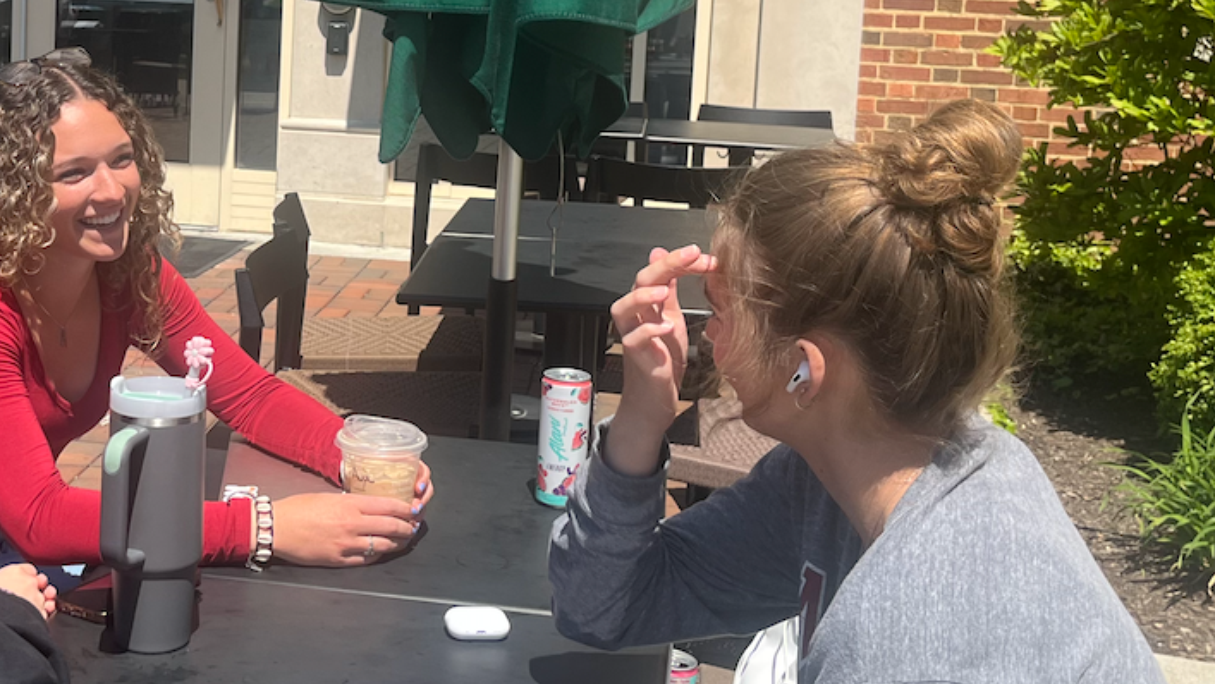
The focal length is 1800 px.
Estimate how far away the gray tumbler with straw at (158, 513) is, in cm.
210.4
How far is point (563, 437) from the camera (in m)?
2.787
